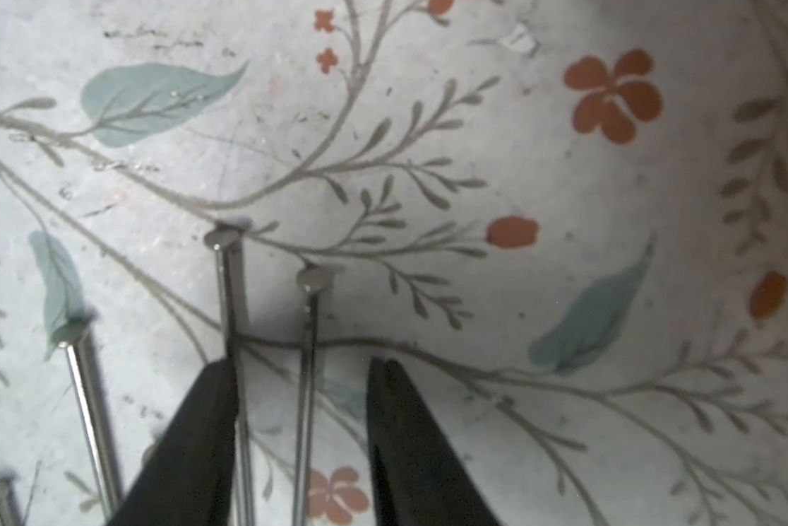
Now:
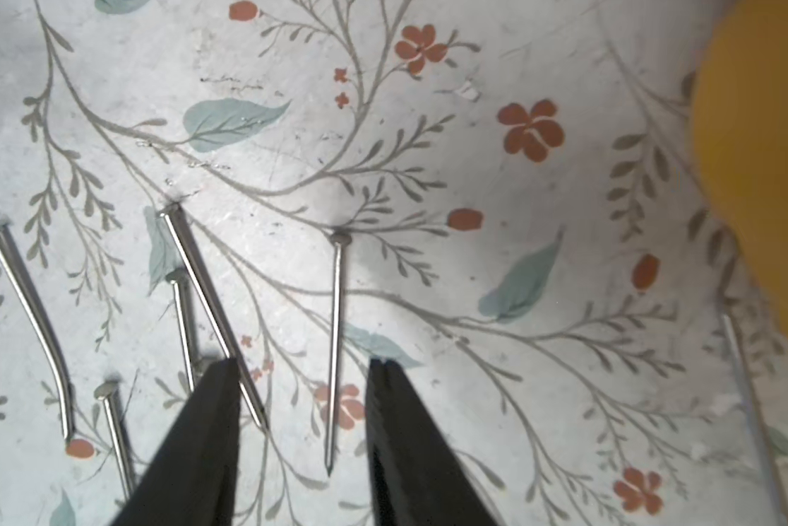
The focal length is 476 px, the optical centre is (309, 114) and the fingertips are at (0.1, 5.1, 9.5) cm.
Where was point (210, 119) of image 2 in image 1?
[123, 97]
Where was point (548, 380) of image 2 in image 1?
[624, 447]
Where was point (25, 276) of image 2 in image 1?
out of view
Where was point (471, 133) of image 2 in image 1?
[524, 104]
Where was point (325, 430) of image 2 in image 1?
out of view
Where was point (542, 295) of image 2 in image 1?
[620, 334]
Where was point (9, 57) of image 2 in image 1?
out of view
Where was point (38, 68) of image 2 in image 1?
out of view
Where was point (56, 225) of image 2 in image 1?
out of view
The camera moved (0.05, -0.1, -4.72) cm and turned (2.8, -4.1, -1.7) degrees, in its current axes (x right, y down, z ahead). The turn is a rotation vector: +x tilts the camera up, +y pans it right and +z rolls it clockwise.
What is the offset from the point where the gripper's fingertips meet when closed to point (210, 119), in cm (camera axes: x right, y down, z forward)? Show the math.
Match in image 1: (123, 97)
Lens distortion: small
With the camera's turn undone = (123, 97) rotated by (-2.8, 4.1, 1.7) degrees = (162, 116)
Disparity in x = 162 - 210 = -48 px
Pixels from centre = 162 - 309 = -147 px
Depth = (focal length × move right - pixels from centre × move ahead) / disparity = (476 × 0.05 - (-147) × (-4.72)) / (-48) = (23.8 - 693.84) / (-48) = -670.04 / (-48) = 14.0 cm
Right of the camera = (x - centre x) × depth / focal length = (210 - 309) × 14.0 / 476 = -2.9 cm
Down from the camera = (y - centre y) × depth / focal length = (119 - 114) × 14.0 / 476 = 0.1 cm
Offset = (right, down, depth) - fingertips = (-2.9, 0.1, 14.0) - (0.1, 5.1, 9.5) = (-3.0, -5.0, 4.5) cm
Between the fingers? no
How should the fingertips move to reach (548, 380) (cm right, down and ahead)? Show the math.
Match in image 1: (624, 447)
Lens distortion: small
With the camera's turn undone = (624, 447) rotated by (-2.8, 4.1, 1.7) degrees = (678, 513)
Disparity in y = 513 - 380 = 133 px
Pixels from centre = 513 - 114 = 399 px
Depth = (focal length × move down - pixels from centre × move ahead) / disparity = (476 × (-0.1) - 399 × (-4.72)) / 133 = (-47.6 - (-1883.28)) / 133 = 1835.68 / 133 = 13.8 cm
Right of the camera ≈ 7.0 cm
Down from the camera ≈ 7.2 cm
Offset = (right, down, depth) - fingertips = (7.0, 7.2, 13.8) - (0.1, 5.1, 9.5) = (6.9, 2.1, 4.3) cm
Between the fingers? no
